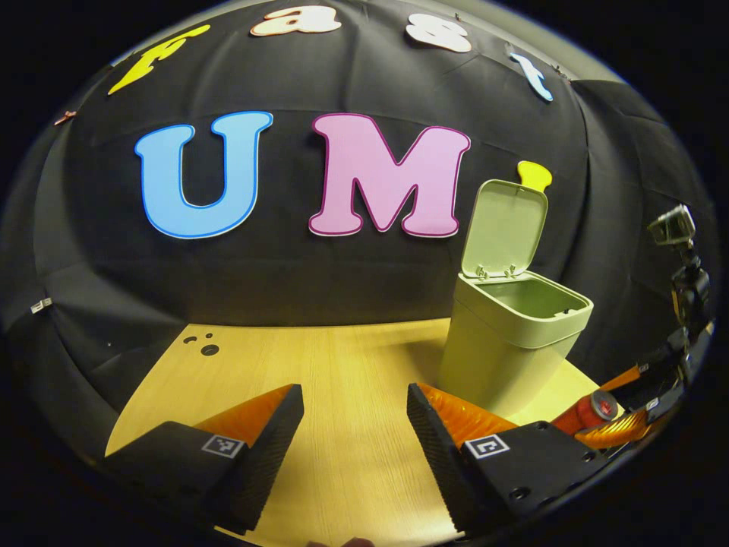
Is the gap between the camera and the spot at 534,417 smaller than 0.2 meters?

no

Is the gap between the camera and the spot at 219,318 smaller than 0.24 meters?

no

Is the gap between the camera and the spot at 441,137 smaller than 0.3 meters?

no

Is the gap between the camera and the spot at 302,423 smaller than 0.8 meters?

yes

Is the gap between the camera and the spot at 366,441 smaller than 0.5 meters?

yes

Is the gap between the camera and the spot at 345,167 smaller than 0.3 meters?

no

